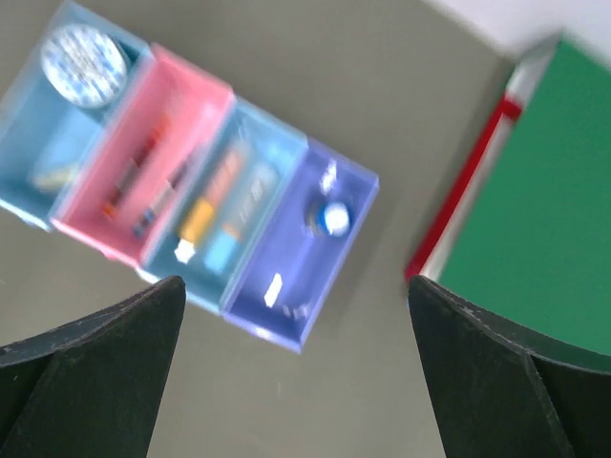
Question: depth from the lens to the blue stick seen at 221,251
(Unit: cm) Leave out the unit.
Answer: 37.1

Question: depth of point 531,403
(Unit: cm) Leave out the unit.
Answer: 7.0

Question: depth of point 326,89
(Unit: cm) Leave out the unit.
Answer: 40.5

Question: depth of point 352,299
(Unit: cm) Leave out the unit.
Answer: 40.8

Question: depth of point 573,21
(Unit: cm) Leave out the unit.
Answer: 36.4

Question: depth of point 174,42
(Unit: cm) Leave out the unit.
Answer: 38.1

